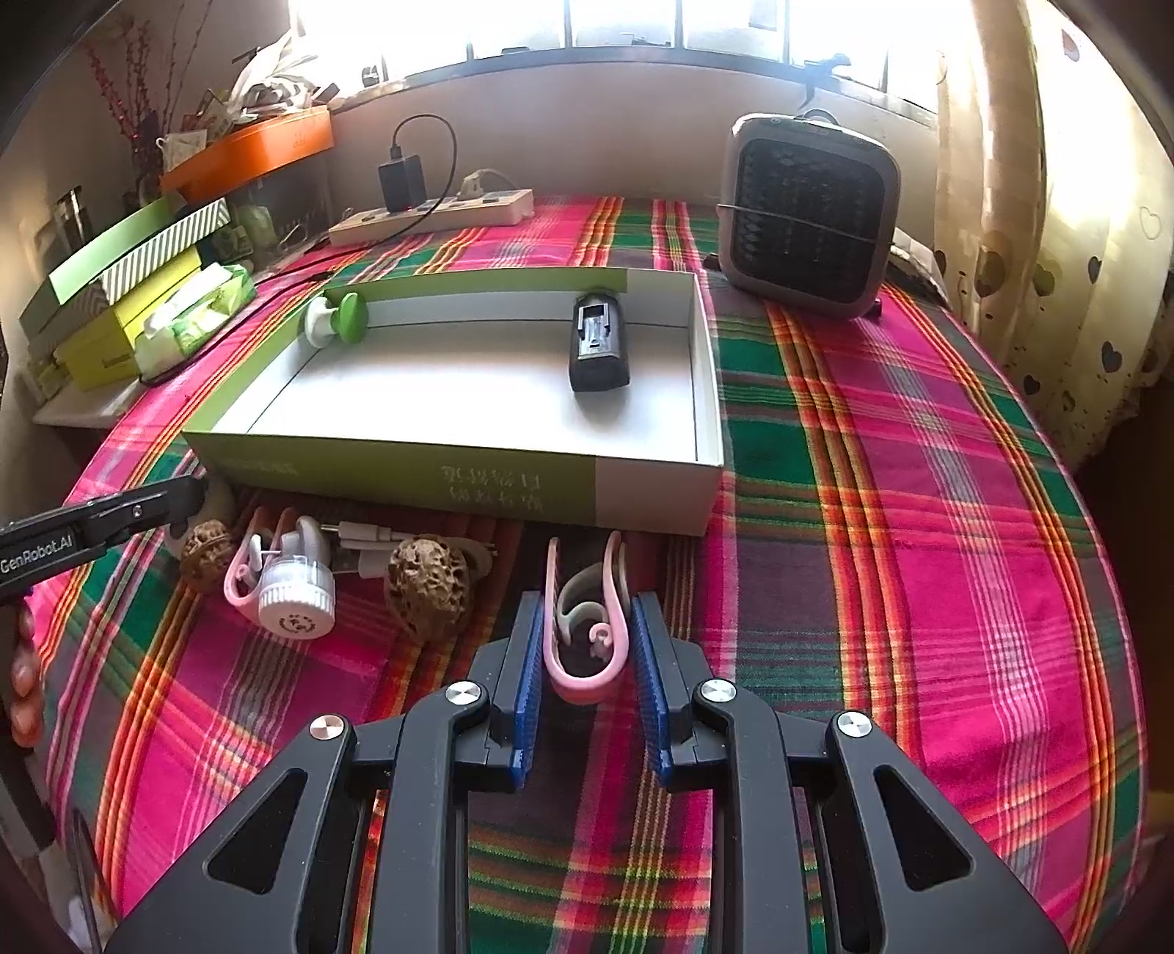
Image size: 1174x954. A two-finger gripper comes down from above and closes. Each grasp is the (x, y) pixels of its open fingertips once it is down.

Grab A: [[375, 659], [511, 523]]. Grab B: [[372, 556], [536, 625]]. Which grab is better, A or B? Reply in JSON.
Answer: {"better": "B", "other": "blocked"}

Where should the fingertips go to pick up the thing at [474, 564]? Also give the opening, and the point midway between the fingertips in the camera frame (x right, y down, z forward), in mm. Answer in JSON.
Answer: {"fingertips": [[363, 568], [540, 613]], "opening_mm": 65, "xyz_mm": [-44, 31, 135]}

